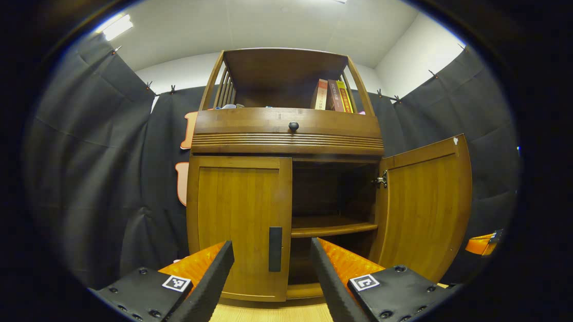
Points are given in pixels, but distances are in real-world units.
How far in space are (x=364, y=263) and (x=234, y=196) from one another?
36.1 cm

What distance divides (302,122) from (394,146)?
1.016m

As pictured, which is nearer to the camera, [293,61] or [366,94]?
[366,94]

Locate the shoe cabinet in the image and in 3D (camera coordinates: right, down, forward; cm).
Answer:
(287, 185), at (0.2, 7.0, 40.8)

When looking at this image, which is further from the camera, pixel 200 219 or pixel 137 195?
pixel 137 195

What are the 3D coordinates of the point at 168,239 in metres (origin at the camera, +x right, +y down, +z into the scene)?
(-0.796, 0.611, 0.785)

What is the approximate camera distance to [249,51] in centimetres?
58.3

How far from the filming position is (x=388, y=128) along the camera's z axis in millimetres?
1098

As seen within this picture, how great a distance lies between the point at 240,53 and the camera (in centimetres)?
58.9

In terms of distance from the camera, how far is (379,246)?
1.206 feet

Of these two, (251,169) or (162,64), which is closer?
(251,169)

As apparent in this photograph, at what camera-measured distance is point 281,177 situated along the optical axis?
0.411m

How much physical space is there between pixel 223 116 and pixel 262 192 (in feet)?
0.896

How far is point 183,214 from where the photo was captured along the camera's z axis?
0.842 meters

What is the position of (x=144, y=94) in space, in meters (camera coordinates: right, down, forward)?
(-1.048, -0.597, 0.796)

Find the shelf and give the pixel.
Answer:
(333, 227)

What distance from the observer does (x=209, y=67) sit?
162.4cm

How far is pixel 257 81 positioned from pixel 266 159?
0.639 m

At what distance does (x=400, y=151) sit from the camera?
107.6 cm
